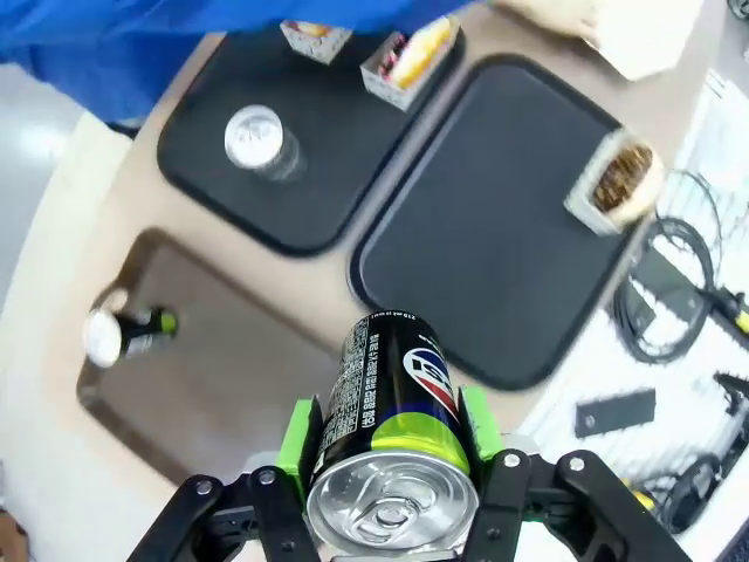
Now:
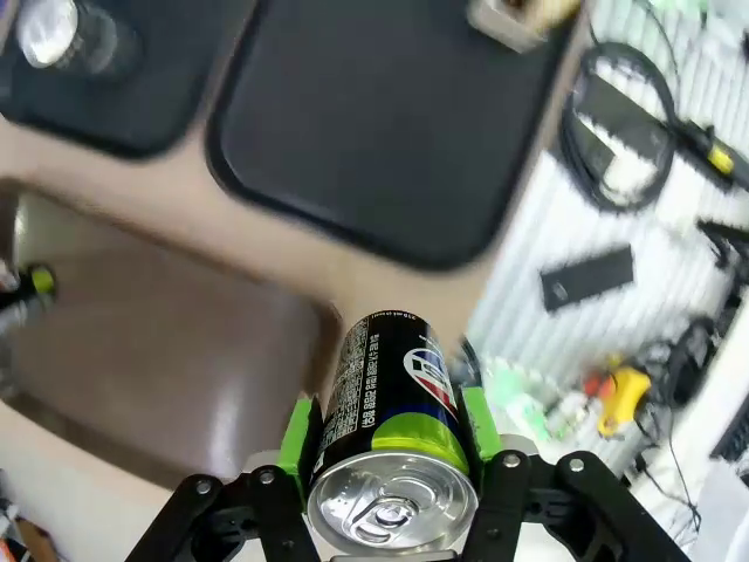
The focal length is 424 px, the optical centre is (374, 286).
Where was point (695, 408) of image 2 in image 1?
[692, 532]
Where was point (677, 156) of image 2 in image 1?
[709, 318]
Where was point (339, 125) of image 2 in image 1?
[455, 271]
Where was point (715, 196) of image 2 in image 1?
[738, 353]
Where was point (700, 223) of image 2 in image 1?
[717, 375]
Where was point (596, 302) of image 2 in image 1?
[618, 434]
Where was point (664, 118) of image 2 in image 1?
[702, 285]
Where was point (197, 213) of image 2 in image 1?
[328, 312]
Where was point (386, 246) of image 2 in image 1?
[470, 369]
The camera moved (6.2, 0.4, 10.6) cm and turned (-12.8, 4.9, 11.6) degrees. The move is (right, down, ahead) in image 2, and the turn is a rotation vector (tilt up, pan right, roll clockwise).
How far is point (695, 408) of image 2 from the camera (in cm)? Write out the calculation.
Same point in image 1: (692, 532)
Lens distortion: too large to triangulate
Depth by eye ≈ 59.0 cm
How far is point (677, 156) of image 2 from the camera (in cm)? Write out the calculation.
Same point in image 1: (709, 318)
Lens distortion: too large to triangulate
Depth by eye ≈ 50.5 cm
